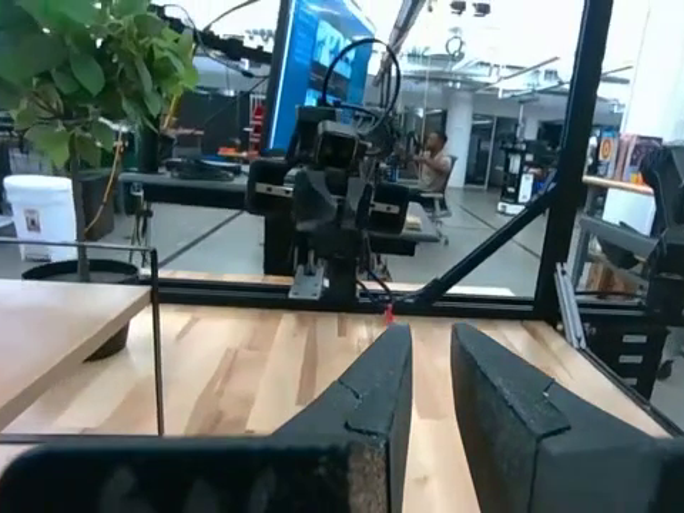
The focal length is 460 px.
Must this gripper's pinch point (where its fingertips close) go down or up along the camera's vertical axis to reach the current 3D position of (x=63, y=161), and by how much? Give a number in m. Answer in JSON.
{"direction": "up", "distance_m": 0.122}

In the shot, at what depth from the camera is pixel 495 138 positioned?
5043 mm

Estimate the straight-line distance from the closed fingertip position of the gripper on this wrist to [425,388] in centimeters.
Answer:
47.0

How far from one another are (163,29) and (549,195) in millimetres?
588

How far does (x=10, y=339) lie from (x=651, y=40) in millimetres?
4284

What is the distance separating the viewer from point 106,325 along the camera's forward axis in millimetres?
327

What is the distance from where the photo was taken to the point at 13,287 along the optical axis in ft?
1.252

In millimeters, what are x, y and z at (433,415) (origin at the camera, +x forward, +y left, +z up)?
(493, -101, -173)

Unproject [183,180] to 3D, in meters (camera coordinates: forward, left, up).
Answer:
(1.199, 0.392, 0.190)

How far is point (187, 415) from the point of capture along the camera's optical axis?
481 mm

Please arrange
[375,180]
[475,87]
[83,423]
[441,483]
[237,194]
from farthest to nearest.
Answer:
[475,87], [237,194], [375,180], [83,423], [441,483]

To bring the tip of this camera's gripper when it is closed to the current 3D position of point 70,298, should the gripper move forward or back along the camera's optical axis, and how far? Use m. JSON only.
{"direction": "forward", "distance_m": 0.260}

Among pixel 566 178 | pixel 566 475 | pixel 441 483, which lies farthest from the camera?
pixel 566 178

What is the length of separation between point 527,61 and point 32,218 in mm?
4866

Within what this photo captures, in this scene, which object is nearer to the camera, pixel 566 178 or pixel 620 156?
pixel 566 178

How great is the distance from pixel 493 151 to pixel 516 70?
90.0 centimetres

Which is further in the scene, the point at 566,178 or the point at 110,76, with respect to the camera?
the point at 566,178

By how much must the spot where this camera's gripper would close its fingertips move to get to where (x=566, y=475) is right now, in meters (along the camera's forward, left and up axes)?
(-0.059, -0.003, -0.005)

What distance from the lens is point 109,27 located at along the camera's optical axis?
0.449 m

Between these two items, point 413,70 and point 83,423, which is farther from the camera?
point 413,70

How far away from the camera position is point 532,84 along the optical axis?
4889mm

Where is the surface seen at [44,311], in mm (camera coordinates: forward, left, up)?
(340, 205, -38)

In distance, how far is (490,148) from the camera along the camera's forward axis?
5.061 m

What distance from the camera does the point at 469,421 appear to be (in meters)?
0.086

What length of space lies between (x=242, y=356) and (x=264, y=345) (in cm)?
4.2

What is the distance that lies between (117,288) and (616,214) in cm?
344.0

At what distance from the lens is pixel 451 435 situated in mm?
460
